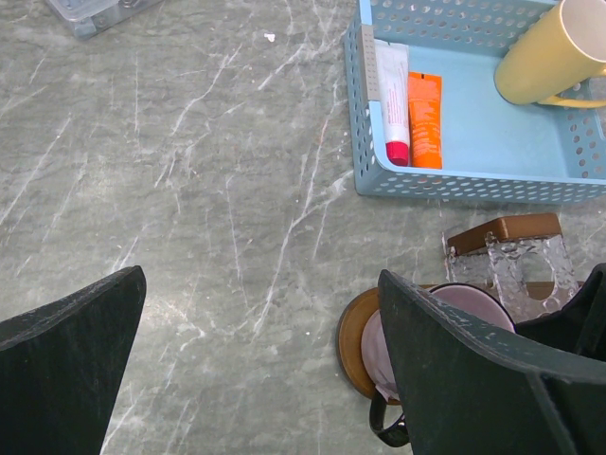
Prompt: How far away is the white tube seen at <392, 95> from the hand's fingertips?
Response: ~348 mm

